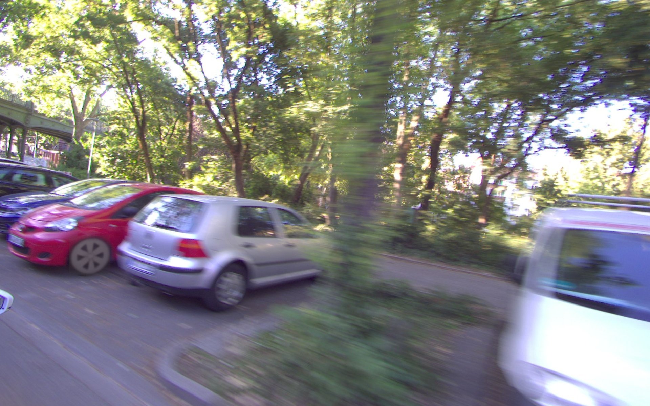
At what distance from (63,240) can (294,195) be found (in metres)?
20.7

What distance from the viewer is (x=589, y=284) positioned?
10.8 feet

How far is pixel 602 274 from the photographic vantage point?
3255mm

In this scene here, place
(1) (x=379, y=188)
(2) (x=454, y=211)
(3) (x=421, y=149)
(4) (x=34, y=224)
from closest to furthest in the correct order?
(1) (x=379, y=188)
(4) (x=34, y=224)
(2) (x=454, y=211)
(3) (x=421, y=149)

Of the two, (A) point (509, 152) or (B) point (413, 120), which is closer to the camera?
(B) point (413, 120)

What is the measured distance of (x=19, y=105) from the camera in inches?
1275

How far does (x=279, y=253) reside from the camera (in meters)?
5.06

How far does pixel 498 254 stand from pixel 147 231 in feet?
28.9

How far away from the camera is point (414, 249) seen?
10.6 m

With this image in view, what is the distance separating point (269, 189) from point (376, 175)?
1947 centimetres

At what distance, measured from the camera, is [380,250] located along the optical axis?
9.22 ft

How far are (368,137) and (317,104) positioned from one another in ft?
1.52

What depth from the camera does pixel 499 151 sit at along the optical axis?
11119 mm

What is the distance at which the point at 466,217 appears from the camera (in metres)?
12.1

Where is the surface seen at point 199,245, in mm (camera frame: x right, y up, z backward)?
(-1521, -381, -4002)

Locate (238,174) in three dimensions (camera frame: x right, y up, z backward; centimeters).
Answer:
(-402, 167, -1531)

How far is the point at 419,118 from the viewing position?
250cm

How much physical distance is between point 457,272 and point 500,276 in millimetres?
1055

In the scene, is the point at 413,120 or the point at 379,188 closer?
the point at 413,120

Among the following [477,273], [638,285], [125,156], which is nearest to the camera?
[638,285]

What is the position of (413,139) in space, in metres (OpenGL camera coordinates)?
(0.60, 0.49, -2.32)

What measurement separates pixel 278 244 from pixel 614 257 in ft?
13.0

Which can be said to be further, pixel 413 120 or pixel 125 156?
pixel 125 156
